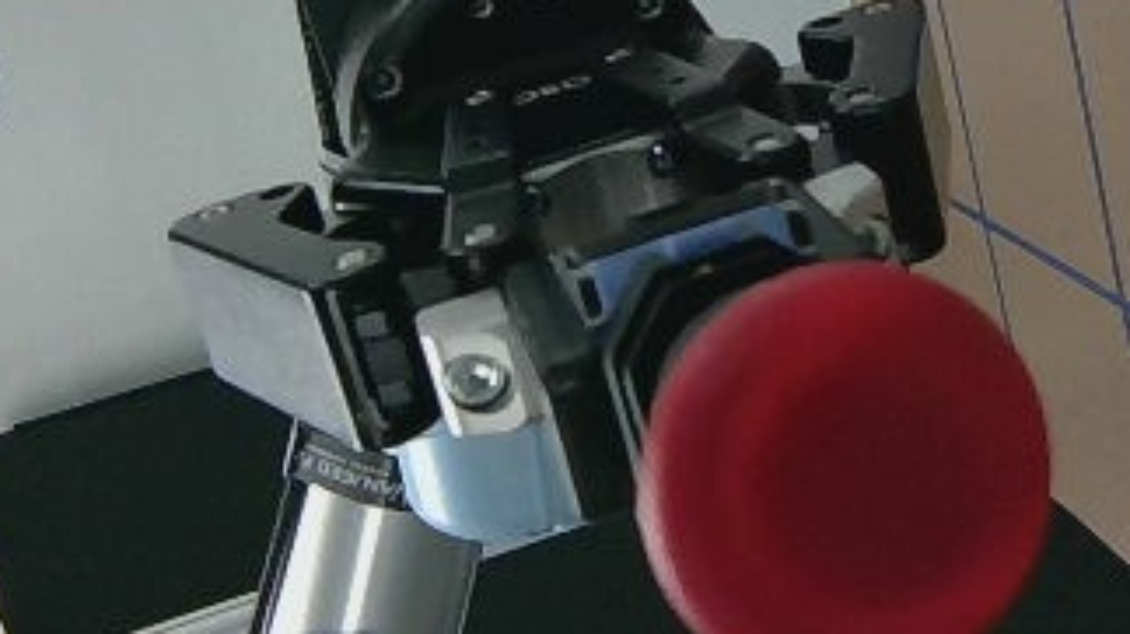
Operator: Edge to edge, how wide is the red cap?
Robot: 3.8 cm.
